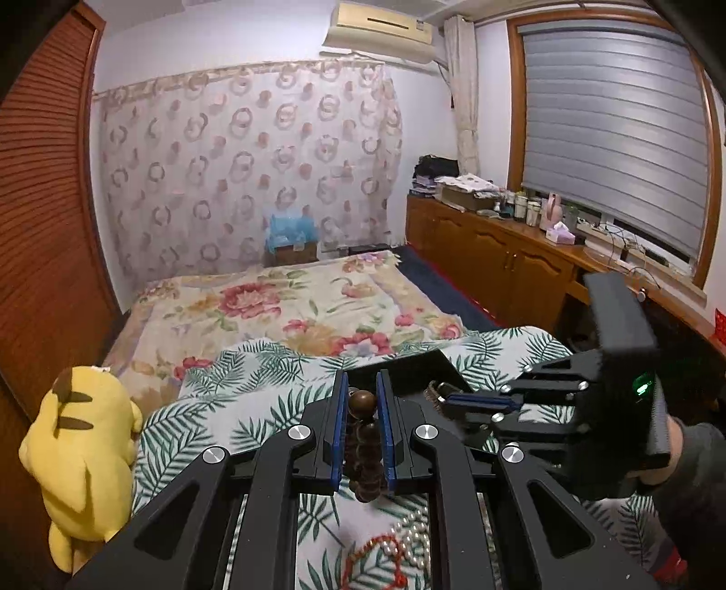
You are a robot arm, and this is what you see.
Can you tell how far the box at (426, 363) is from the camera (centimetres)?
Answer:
The box at (426, 363) sits about 33.6 centimetres away.
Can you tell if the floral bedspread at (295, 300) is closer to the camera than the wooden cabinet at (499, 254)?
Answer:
Yes.
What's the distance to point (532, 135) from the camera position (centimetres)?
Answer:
Close to 141.0 centimetres.
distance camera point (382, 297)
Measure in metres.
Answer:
It's roughly 1.142 metres from the lens.
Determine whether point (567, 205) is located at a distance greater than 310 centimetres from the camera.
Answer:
No.
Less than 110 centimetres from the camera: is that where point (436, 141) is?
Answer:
No.
